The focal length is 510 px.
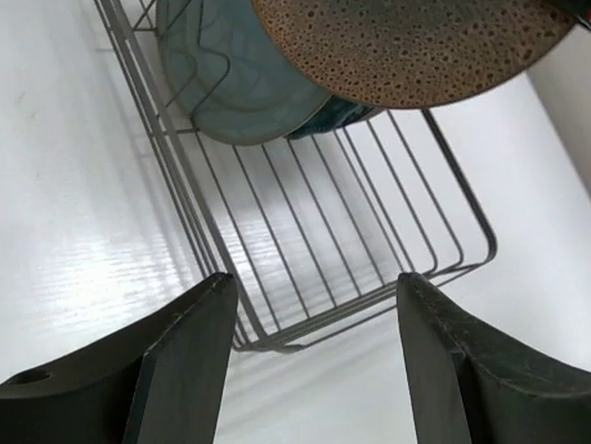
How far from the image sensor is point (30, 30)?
0.442m

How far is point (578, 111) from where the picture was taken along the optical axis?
2.639 ft

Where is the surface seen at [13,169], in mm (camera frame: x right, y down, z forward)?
(-209, -39, 389)

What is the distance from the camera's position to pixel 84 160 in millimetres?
417

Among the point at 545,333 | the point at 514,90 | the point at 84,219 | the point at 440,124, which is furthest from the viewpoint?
the point at 514,90

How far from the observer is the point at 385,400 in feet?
1.480

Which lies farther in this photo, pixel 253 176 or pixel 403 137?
pixel 403 137

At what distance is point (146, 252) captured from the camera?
0.407m

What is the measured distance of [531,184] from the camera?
701 mm

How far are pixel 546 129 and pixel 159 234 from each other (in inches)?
25.81

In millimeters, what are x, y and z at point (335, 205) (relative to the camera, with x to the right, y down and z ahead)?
(41, -17, 513)

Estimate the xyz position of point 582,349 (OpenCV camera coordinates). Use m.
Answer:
(0.364, 0.162, 0.608)

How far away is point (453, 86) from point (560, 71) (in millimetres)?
658

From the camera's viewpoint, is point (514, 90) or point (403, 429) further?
point (514, 90)

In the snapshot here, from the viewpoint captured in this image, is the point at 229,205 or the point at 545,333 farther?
the point at 545,333

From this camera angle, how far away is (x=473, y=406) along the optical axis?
0.069 metres

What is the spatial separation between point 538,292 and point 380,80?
16.73 inches

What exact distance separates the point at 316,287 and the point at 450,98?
226 millimetres

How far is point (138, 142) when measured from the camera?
444mm

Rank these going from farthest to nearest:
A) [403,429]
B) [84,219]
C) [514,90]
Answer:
[514,90] > [403,429] > [84,219]

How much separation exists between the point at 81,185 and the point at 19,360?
137 millimetres

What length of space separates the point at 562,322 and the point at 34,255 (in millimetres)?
584

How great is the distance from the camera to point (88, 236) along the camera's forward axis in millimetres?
393
